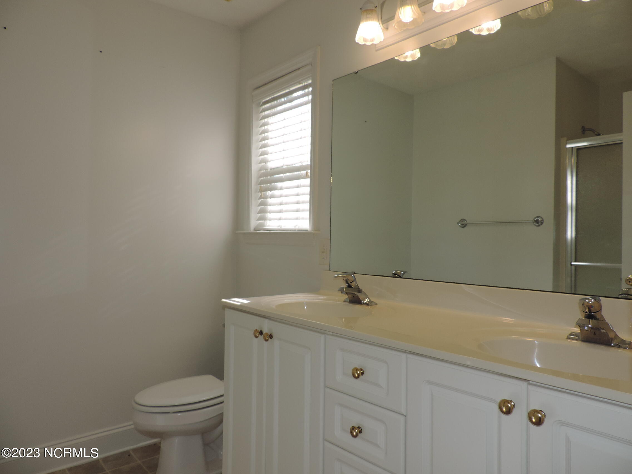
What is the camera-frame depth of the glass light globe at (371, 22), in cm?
176.3
